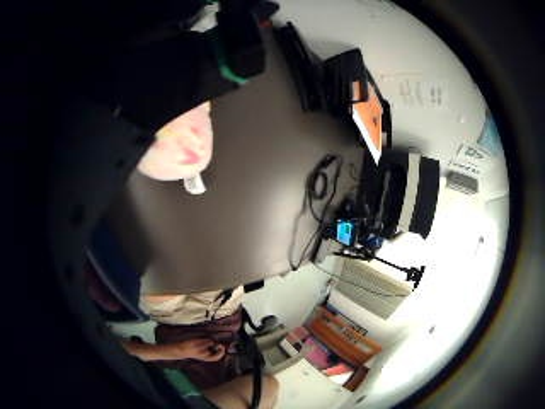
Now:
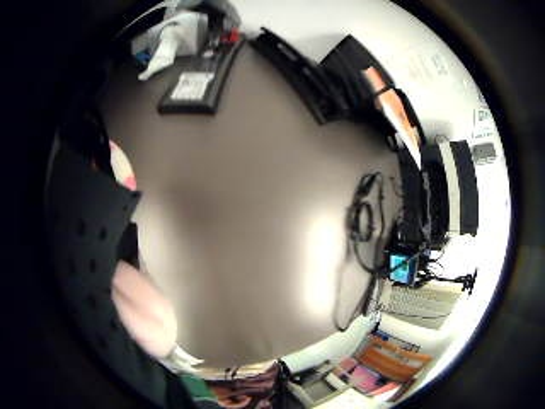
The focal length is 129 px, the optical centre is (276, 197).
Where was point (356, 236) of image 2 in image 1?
[312, 193]
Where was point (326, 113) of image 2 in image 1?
[312, 103]
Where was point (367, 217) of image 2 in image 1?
[322, 183]
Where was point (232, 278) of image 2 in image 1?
[227, 201]
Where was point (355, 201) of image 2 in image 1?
[315, 170]
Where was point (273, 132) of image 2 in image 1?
[271, 108]
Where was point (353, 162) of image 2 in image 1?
[323, 144]
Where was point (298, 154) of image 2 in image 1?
[284, 128]
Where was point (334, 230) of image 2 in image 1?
[297, 186]
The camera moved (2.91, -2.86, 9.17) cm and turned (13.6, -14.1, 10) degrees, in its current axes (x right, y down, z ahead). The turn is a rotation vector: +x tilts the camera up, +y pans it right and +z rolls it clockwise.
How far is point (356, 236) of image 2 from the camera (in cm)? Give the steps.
Match in image 1: (312, 193)
Lens distortion: too large to triangulate
Estimated depth ≈ 21.2 cm
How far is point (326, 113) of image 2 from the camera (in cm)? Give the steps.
Match in image 1: (312, 103)
Lens distortion: too large to triangulate
Estimated depth ≈ 19.7 cm
